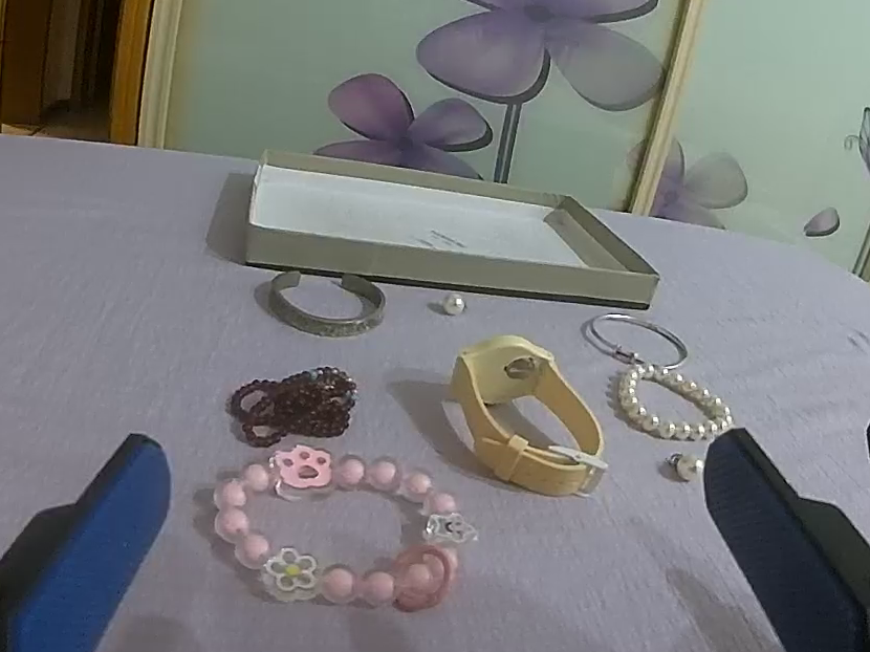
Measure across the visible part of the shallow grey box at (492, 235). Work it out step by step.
Real size ≈ 31.0 cm
Opposite edges: (249, 206), (638, 253)
Size in the image = sqrt((638 - 249)^2 + (253 - 206)^2) = 392 px
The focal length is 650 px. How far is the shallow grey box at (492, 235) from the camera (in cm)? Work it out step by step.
Distance from the camera = focal length * real size / size in the image = 650 * 31.0 / 392 = 51.4 cm
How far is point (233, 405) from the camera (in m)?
0.260
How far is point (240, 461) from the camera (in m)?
0.233
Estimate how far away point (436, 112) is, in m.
0.970
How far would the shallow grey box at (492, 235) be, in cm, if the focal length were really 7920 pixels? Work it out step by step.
Distance from the camera = focal length * real size / size in the image = 7920 * 31.0 / 392 = 626.3 cm
